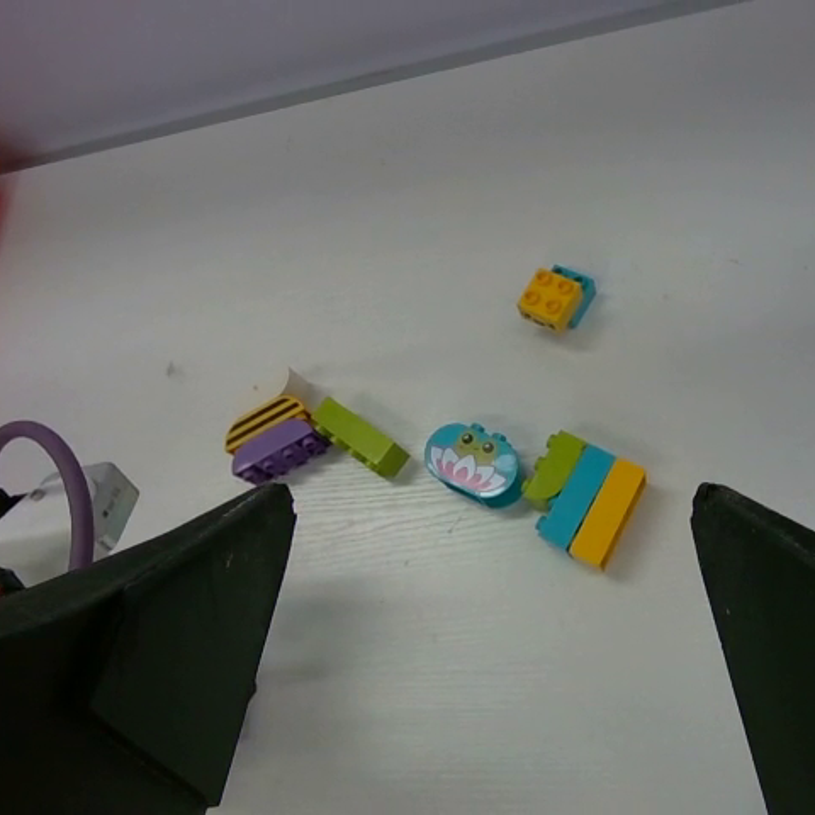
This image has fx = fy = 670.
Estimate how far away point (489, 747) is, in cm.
38.3
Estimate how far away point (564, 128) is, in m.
0.532
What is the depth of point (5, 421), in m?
0.555
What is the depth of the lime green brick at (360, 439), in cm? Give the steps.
Actual size ~ 7.0 cm
Edges: (316, 409), (401, 467)
Size in the image = sqrt((401 - 316)**2 + (467 - 409)**2) = 103 px
Depth = focal length * actual size / size in the image = 670 * 7.0 / 103 = 45.5 cm
